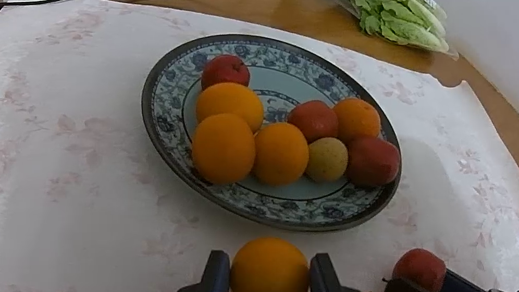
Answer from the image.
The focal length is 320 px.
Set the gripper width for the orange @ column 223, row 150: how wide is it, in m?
~0.030 meters.
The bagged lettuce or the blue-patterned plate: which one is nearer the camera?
The blue-patterned plate.
